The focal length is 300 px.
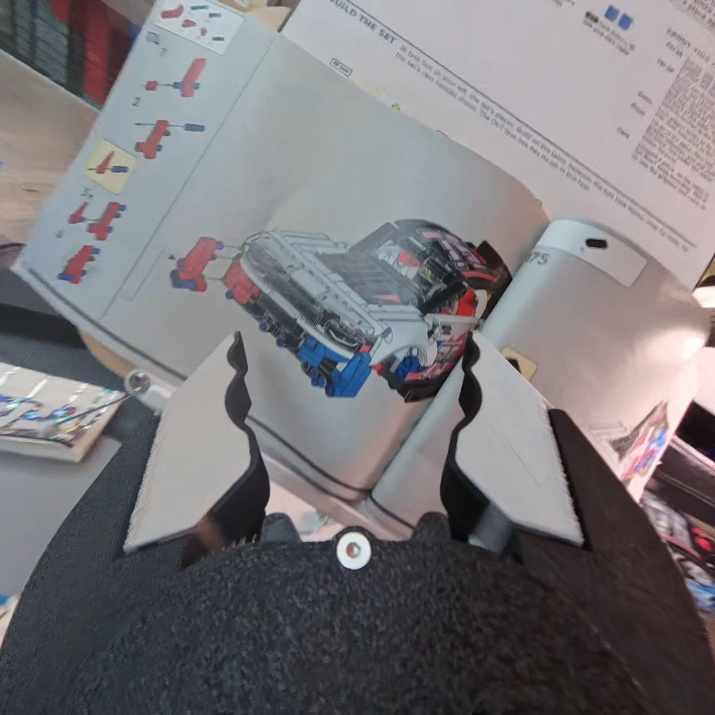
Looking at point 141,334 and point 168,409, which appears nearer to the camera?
point 168,409

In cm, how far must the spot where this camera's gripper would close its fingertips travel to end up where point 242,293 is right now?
6.8

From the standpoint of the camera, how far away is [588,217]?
17.5cm

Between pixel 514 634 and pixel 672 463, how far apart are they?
0.408 meters

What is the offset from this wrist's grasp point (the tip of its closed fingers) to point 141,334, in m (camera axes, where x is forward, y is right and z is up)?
(0.011, -0.118, -0.002)

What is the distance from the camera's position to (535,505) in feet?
0.206

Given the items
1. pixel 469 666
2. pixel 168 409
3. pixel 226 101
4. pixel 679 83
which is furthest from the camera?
pixel 679 83

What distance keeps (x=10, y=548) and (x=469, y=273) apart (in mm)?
348

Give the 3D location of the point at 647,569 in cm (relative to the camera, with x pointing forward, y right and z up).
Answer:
(5.3, 5.1, -3.7)

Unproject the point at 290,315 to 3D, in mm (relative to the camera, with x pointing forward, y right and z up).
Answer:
(166, -37, 23)

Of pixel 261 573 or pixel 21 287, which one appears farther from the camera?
pixel 21 287

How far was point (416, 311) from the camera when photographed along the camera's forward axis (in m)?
0.162

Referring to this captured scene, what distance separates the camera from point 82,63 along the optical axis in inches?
127.05

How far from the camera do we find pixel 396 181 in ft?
0.531

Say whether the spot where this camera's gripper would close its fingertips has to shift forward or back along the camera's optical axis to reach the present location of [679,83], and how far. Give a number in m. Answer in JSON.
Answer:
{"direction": "forward", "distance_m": 0.031}

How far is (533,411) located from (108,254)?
216 mm

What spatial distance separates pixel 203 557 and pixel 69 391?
1.114 ft

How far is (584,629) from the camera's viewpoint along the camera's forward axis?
43 millimetres

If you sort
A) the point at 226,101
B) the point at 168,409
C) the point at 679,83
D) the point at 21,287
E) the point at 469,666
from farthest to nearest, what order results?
the point at 21,287 → the point at 679,83 → the point at 226,101 → the point at 168,409 → the point at 469,666

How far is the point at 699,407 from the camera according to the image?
319mm

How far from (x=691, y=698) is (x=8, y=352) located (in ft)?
1.555

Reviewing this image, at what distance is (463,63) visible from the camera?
17.3 centimetres

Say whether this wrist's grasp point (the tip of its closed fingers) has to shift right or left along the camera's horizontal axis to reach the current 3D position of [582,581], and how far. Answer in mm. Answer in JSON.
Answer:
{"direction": "right", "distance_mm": 38}

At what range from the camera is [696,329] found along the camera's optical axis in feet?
0.560

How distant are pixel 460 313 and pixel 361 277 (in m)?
0.057

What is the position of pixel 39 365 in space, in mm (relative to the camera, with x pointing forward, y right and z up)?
(305, -323, -9)
